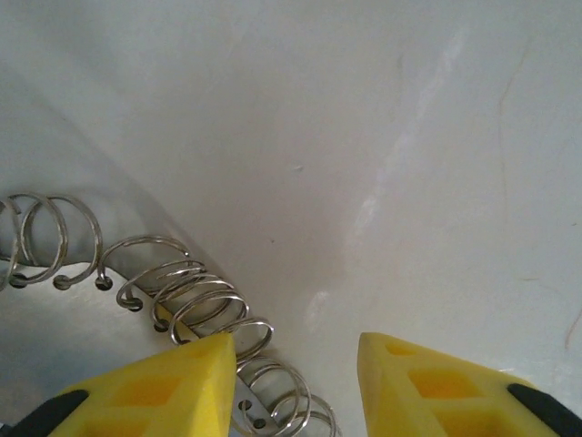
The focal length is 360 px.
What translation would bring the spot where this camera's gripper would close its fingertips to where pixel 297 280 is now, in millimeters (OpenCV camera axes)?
(0, -16, 15)

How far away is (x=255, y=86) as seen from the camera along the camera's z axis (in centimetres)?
9.2

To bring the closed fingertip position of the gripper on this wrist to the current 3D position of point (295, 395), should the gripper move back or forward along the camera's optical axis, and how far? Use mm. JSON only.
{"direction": "forward", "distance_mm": 27}

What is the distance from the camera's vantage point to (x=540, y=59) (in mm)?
104

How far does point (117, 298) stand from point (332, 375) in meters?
0.073

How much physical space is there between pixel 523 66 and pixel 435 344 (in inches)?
3.69

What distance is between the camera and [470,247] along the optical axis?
0.117 meters

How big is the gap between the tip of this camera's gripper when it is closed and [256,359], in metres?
0.025

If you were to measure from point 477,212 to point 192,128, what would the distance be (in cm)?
9.1

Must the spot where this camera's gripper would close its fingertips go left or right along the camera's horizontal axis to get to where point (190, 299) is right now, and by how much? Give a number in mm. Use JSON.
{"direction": "left", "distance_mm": 31}

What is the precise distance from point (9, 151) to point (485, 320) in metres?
0.153

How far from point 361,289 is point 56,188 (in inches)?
3.56

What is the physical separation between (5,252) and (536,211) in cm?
15.8

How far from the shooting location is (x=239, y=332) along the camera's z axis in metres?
0.110

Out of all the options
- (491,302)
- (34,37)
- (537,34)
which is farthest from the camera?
(491,302)

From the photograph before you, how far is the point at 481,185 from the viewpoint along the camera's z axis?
0.367ft

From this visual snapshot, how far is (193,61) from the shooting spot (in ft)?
0.287

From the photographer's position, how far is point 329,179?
0.102 m

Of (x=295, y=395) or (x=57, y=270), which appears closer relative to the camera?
(x=57, y=270)

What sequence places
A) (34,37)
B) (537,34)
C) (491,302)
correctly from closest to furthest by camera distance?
1. (34,37)
2. (537,34)
3. (491,302)

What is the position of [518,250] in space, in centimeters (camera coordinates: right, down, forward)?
(7.8, 1.1, 12.2)

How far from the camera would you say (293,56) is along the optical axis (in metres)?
0.091

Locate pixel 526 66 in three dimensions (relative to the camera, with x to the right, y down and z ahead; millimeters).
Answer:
(69, -45, 104)

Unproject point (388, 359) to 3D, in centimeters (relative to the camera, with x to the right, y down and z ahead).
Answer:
(2.0, 2.9, 7.4)

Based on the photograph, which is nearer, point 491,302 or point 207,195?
point 207,195

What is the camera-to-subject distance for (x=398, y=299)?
118 mm
